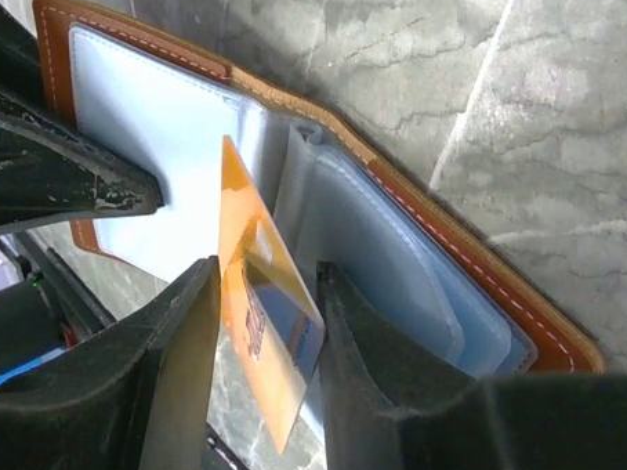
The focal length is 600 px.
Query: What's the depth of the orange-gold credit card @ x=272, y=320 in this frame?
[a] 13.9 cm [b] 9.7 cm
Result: a
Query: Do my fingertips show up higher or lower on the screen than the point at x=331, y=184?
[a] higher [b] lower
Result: b
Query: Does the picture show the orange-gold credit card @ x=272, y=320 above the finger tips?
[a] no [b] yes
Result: a
